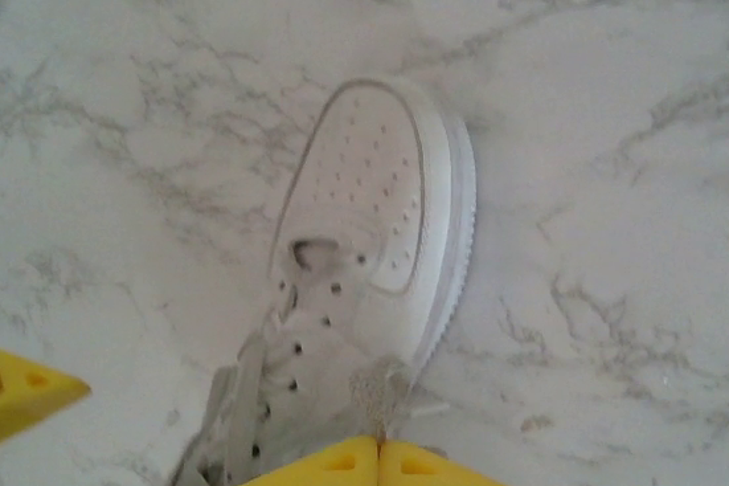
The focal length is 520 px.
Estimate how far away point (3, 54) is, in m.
0.45
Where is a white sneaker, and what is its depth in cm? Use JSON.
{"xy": [373, 229], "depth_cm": 19.2}
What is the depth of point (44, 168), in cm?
41.1
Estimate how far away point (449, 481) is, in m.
0.07
